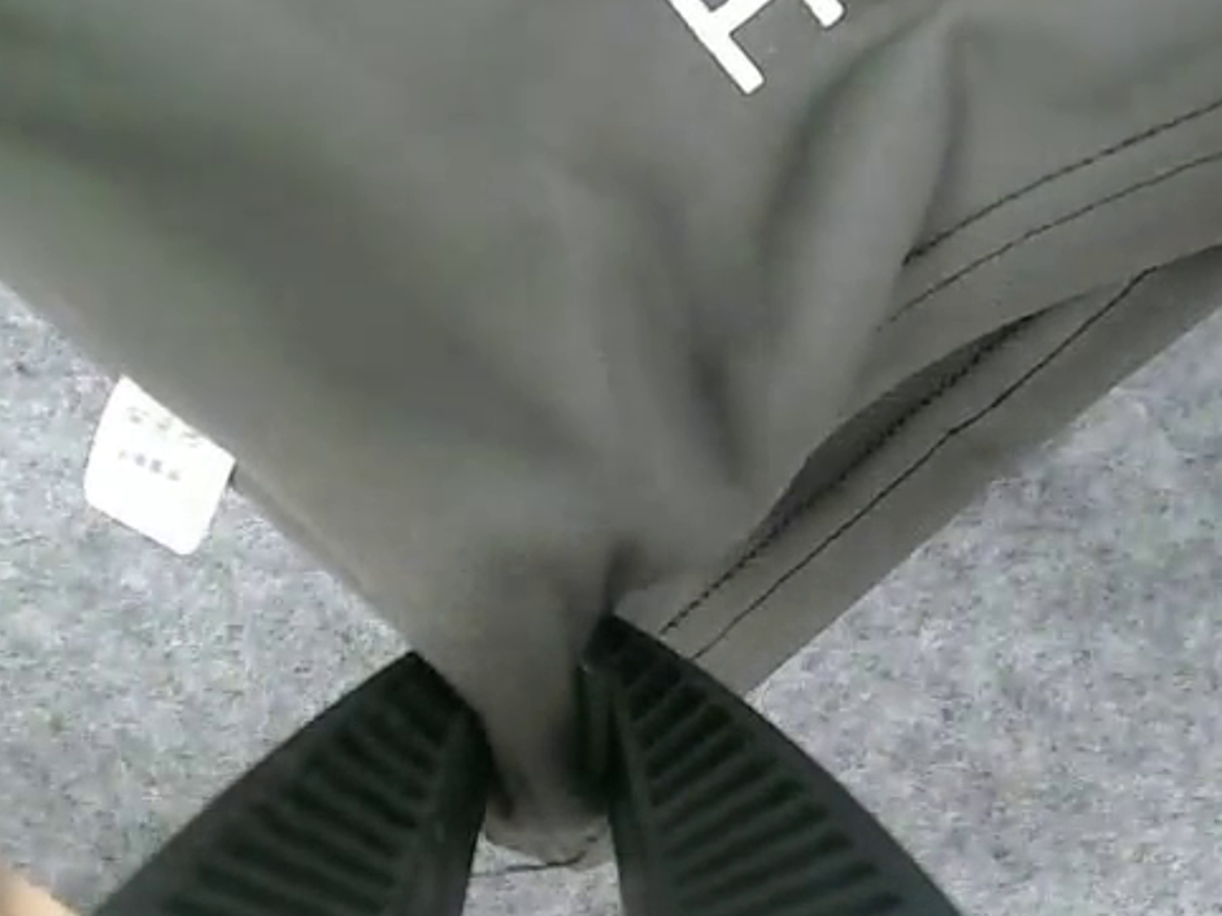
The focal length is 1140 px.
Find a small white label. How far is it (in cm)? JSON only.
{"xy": [153, 466], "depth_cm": 17.9}
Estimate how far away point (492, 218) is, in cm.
14.8
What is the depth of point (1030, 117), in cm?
15.0
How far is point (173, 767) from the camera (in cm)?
20.0
